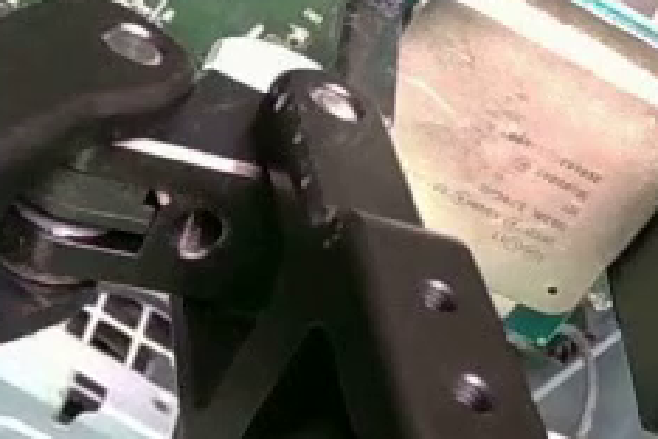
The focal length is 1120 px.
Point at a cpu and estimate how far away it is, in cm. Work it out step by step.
Position in the image: (544, 142)
Opposite edges: (401, 32), (648, 218)
Span in pixels = sqrt((648 - 401)^2 + (218 - 32)^2) = 309 px
Physical span ≈ 4.3 cm
Distance from the camera = focal length * physical span / span in pixels = 1120 * 4.3 / 309 = 15.6 cm
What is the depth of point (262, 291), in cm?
11.6
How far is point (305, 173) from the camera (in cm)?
10.6
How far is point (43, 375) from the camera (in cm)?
21.2
